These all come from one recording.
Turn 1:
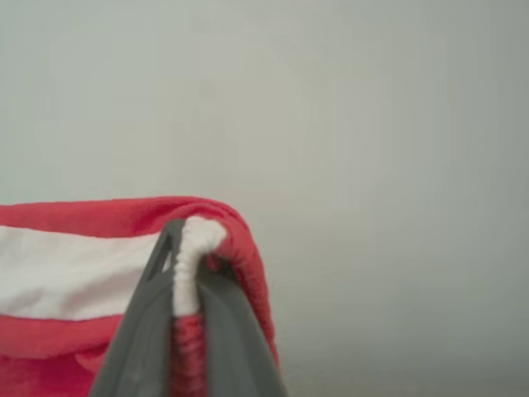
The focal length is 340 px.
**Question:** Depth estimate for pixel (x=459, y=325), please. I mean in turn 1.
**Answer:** 46.9 centimetres

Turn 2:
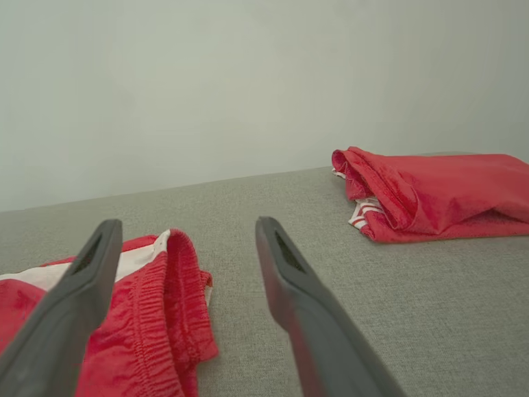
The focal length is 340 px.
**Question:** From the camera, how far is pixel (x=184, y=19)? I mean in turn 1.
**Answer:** 45.3 centimetres

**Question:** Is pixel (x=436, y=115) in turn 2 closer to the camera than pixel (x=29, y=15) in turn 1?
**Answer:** no

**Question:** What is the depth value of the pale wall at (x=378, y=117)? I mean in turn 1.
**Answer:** 43.2 centimetres

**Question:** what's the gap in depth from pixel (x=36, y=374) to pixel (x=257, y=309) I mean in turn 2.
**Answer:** 19.6 centimetres

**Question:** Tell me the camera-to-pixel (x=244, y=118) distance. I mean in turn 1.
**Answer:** 47.0 centimetres

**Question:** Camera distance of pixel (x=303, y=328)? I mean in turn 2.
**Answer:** 7.4 centimetres

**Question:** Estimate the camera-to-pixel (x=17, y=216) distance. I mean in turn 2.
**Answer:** 42.8 centimetres

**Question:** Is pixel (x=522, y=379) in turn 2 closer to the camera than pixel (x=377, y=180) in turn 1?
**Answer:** yes

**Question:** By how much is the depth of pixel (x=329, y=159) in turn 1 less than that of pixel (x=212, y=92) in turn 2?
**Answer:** 15.5 centimetres

